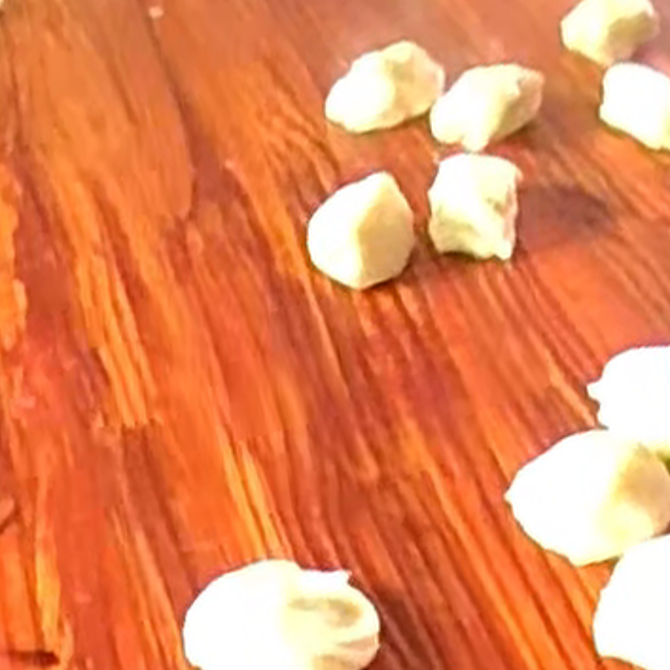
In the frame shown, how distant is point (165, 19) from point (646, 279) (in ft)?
1.746

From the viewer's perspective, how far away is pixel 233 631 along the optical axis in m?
0.653

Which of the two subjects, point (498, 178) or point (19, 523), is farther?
point (498, 178)

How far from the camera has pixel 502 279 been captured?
0.914 m

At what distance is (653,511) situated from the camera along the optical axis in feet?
2.334

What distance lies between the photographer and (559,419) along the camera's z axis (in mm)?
809

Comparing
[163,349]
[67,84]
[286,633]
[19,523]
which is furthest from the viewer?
[67,84]

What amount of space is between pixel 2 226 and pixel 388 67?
0.309 meters

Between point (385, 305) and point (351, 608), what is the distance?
0.270m

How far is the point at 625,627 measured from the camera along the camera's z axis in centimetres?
67.0

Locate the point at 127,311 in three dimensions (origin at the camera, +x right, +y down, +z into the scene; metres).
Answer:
(-0.126, -0.014, 0.883)

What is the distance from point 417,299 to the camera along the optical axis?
35.50 inches

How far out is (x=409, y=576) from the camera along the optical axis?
0.729 metres

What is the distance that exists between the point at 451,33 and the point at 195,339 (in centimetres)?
51.3

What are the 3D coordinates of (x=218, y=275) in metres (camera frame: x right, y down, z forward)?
(-0.073, -0.037, 0.909)

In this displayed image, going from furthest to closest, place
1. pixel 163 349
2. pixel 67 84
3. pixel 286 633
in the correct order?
pixel 67 84
pixel 163 349
pixel 286 633

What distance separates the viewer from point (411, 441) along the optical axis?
0.803m

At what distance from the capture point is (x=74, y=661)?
67.4cm

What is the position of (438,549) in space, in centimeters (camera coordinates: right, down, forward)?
(5.3, 11.1, 74.2)

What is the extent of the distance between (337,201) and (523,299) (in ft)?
0.450

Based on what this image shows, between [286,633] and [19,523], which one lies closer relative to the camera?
[286,633]

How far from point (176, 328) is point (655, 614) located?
35.0 centimetres
